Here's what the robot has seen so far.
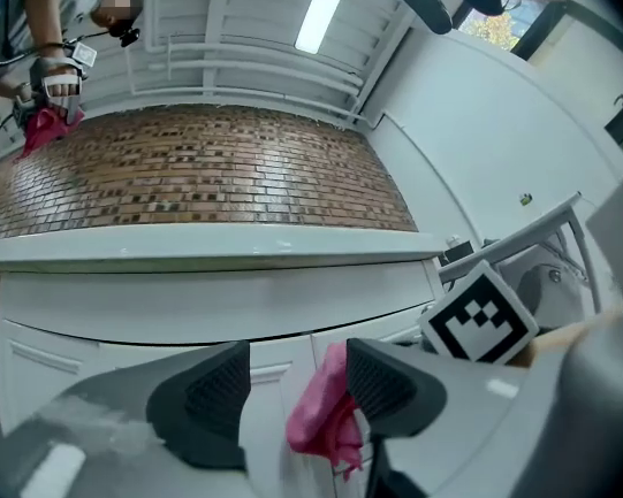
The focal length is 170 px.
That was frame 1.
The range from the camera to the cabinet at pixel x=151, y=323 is 14.9 centimetres.
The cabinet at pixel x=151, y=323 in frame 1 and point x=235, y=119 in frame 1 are 154.4 centimetres apart.
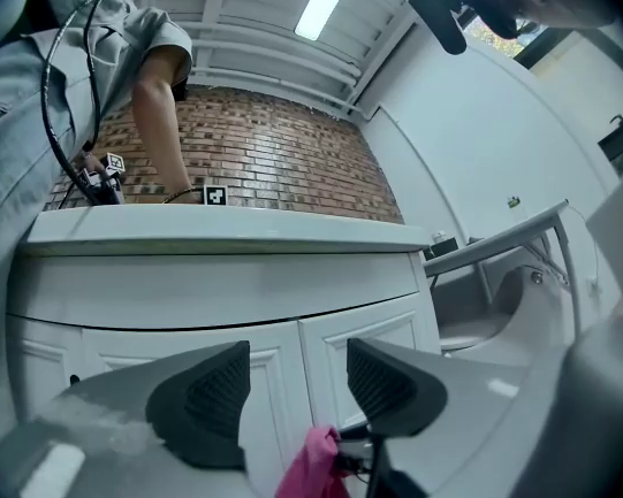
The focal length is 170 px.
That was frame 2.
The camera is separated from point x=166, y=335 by 14.6 centimetres.
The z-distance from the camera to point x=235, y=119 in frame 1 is 111.5 centimetres.
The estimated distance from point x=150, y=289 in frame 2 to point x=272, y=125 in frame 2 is 131.2 centimetres.
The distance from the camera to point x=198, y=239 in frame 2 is 16.8 centimetres.
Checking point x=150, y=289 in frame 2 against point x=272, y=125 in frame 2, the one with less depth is point x=150, y=289 in frame 2.
